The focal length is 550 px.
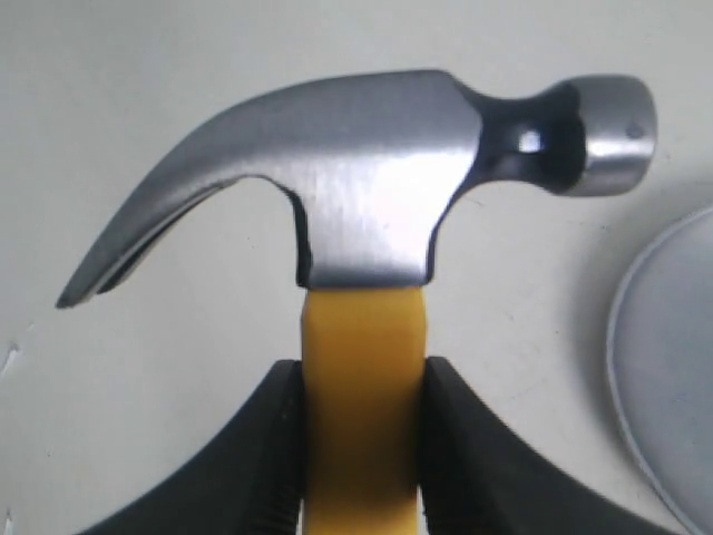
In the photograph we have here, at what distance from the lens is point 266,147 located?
0.305 ft

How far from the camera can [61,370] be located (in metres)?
0.364

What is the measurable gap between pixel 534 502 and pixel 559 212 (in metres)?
0.294

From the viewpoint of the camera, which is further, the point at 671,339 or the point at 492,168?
the point at 671,339

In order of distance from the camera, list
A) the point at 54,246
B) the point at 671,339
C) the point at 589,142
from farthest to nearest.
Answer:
1. the point at 54,246
2. the point at 671,339
3. the point at 589,142

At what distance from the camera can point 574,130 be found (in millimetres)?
92

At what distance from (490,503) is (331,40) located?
412mm

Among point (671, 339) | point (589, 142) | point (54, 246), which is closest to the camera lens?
point (589, 142)

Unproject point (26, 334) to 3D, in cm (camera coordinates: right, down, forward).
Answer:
(-22.6, 6.0, 38.1)

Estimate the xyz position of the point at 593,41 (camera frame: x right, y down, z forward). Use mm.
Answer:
(166, -143, 385)

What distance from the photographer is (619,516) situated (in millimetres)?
64

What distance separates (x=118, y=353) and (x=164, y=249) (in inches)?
2.97

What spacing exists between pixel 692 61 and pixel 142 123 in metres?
0.397

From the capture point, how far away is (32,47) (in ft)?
1.633

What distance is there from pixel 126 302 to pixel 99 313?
20mm

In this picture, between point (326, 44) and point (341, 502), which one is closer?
point (341, 502)

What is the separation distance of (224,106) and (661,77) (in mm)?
307

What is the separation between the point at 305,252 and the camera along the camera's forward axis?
0.100 meters

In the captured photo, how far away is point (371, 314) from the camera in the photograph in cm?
9.9

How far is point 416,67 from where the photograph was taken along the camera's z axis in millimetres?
403

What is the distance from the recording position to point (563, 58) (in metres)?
0.384

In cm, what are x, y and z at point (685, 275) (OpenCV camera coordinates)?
(18.3, 1.5, 30.6)
